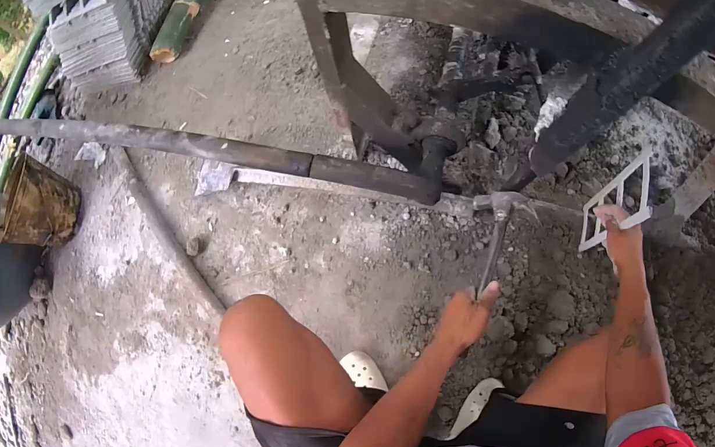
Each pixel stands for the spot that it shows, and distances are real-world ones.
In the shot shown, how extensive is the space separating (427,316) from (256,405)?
0.458m

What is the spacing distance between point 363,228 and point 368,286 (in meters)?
0.130

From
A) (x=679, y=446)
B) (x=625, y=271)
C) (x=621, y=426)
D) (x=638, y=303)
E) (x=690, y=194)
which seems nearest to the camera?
(x=679, y=446)

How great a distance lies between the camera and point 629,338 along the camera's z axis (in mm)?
336

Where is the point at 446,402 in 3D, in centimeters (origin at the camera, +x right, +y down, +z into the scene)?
(18.6, 38.8, 68.8)

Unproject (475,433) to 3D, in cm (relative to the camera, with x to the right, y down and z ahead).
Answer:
(18.7, 34.2, 48.9)

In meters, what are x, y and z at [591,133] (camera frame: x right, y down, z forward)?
(0.244, -0.111, 0.322)

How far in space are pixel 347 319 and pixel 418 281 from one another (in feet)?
0.583

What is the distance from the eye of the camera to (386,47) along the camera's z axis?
856 millimetres

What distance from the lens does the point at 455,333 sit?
44.9 centimetres

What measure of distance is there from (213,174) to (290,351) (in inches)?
23.55

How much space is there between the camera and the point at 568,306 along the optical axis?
663 millimetres

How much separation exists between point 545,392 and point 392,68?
79.0 centimetres

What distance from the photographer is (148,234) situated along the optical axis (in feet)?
2.841

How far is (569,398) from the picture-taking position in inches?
15.84

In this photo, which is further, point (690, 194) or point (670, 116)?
point (670, 116)

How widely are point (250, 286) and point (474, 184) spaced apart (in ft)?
1.819

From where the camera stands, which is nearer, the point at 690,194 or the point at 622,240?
the point at 622,240

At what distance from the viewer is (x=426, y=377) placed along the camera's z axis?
0.416 meters

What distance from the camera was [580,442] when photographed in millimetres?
378

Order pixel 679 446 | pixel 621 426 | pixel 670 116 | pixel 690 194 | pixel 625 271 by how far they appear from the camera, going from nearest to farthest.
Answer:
pixel 679 446 < pixel 621 426 < pixel 625 271 < pixel 690 194 < pixel 670 116

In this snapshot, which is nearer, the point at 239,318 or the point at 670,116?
the point at 239,318

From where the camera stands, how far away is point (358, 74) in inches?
19.18
